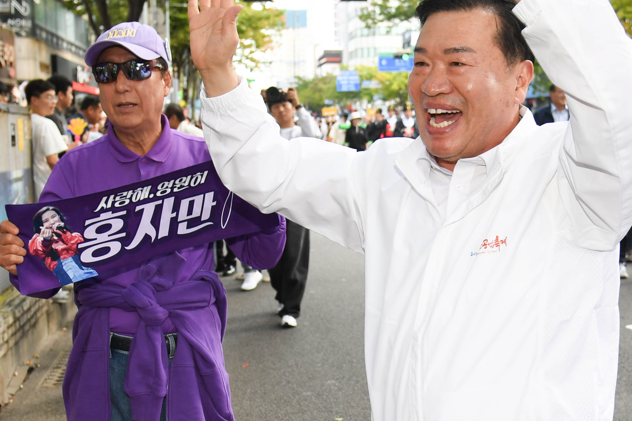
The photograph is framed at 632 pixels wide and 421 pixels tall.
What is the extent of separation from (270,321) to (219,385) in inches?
213

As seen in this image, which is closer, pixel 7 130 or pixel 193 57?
pixel 193 57

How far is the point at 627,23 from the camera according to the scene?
33991 millimetres

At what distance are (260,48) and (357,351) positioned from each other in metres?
35.3

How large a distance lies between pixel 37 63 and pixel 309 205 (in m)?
32.9

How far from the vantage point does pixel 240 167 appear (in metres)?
2.21

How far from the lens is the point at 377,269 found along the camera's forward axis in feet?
6.89

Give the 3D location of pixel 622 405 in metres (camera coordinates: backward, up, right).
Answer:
(-5.53, -1.21, 1.90)

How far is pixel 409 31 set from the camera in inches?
1895

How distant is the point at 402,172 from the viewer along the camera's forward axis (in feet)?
6.84

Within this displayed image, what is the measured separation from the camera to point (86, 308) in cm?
292

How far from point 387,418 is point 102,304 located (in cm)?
122

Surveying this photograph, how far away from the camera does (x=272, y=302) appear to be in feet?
29.8

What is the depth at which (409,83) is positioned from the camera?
2.17 m

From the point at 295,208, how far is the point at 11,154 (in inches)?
234

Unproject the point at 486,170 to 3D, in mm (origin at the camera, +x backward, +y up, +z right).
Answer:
(-1971, 86, 374)

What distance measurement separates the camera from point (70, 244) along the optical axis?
2844mm

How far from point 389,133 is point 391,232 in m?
23.6

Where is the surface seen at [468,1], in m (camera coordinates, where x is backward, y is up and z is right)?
(-1.96, 0.45, 0.33)
